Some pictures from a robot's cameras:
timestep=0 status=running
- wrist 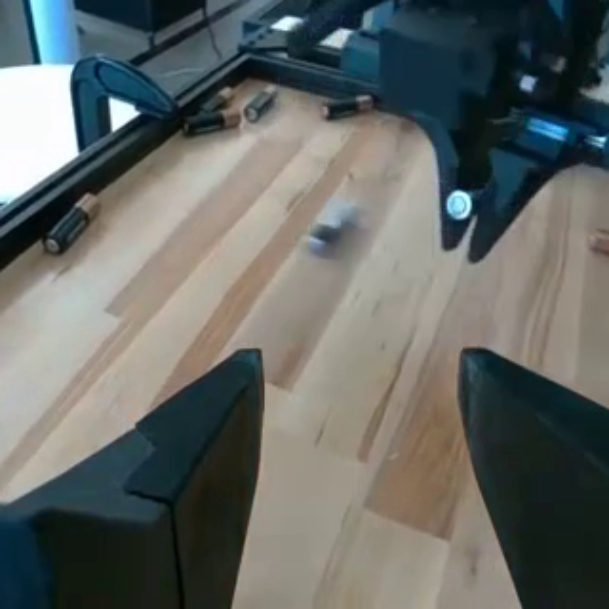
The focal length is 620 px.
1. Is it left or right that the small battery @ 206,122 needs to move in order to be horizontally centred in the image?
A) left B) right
B
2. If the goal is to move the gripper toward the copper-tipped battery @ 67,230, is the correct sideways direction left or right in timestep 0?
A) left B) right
A
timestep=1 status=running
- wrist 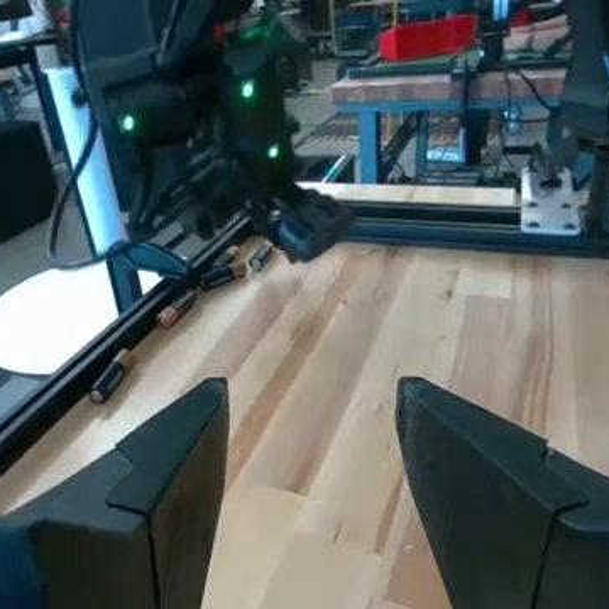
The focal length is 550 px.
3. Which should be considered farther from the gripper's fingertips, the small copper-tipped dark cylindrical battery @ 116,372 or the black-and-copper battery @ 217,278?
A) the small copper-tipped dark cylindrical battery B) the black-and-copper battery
B
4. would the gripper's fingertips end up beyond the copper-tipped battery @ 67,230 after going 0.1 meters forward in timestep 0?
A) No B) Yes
A
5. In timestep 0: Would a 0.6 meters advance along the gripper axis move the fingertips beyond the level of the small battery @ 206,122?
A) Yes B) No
A
